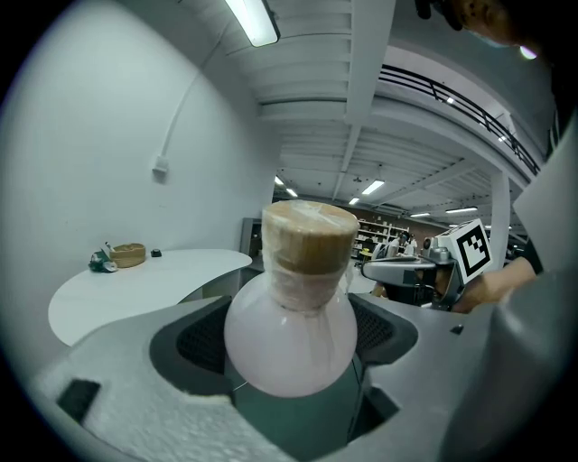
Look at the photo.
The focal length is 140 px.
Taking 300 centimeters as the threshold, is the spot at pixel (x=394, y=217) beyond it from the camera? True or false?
true
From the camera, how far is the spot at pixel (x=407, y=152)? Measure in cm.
175 centimeters
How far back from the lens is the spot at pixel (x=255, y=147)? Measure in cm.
167 centimeters
